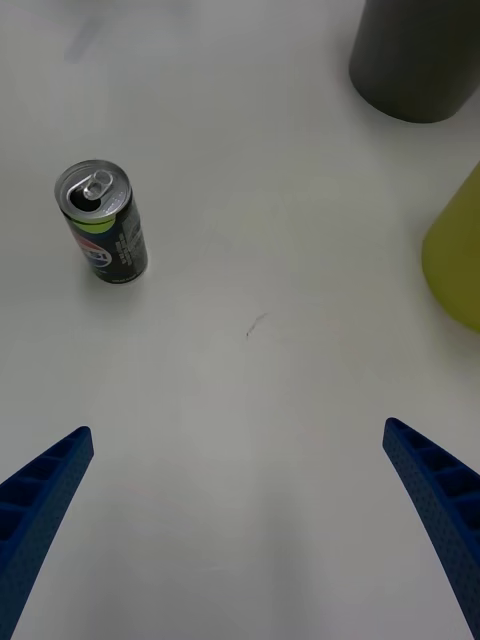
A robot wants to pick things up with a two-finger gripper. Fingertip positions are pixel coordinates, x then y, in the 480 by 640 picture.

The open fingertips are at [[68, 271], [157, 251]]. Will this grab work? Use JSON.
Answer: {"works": false, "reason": "slips"}

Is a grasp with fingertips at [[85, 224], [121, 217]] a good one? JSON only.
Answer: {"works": false, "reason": "too_narrow"}

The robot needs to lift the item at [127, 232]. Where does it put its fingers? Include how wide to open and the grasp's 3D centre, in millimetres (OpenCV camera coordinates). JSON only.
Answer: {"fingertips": [[52, 227], [148, 201]], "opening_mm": 73, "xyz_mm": [-101, -82, 296]}

